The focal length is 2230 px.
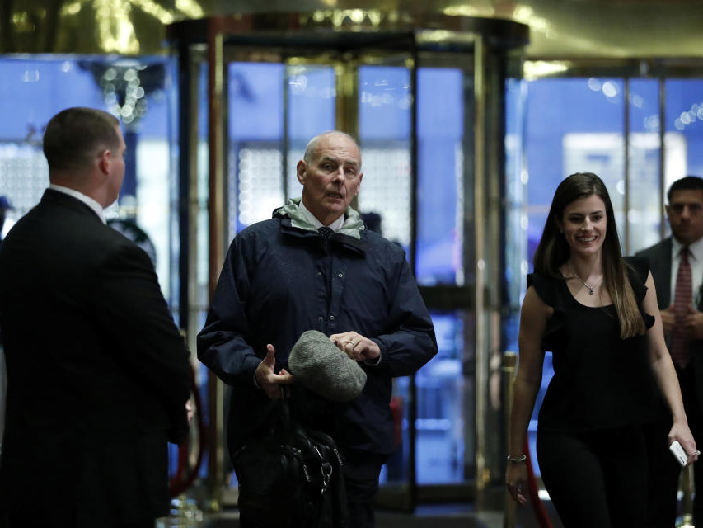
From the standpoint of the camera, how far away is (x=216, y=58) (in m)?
13.6

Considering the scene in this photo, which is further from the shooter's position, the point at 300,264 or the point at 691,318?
the point at 691,318

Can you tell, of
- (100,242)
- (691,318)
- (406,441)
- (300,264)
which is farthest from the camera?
(406,441)

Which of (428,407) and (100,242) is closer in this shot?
(100,242)

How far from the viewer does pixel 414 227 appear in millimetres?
13710

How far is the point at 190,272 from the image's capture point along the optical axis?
13988 millimetres

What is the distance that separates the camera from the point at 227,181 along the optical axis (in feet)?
46.4

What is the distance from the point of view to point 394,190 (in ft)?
45.8

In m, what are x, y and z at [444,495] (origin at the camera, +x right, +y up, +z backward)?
(0.60, -1.49, -14.30)

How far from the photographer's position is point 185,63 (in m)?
14.0

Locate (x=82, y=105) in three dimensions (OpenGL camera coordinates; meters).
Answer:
(-1.75, 1.03, -14.47)

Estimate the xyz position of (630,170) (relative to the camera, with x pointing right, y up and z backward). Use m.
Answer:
(1.84, 0.62, -14.67)

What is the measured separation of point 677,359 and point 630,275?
3.06m

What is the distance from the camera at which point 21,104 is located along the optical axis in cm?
1437

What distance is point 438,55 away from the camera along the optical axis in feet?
46.3

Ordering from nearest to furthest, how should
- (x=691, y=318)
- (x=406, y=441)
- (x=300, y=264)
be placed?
(x=300, y=264) < (x=691, y=318) < (x=406, y=441)

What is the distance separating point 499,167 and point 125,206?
2420 millimetres

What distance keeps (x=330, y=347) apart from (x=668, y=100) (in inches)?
332

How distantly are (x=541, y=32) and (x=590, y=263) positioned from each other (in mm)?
6784

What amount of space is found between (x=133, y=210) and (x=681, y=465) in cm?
752

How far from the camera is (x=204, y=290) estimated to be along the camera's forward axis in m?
13.9

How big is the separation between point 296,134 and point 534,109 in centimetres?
163

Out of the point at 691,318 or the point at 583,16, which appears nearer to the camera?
the point at 691,318
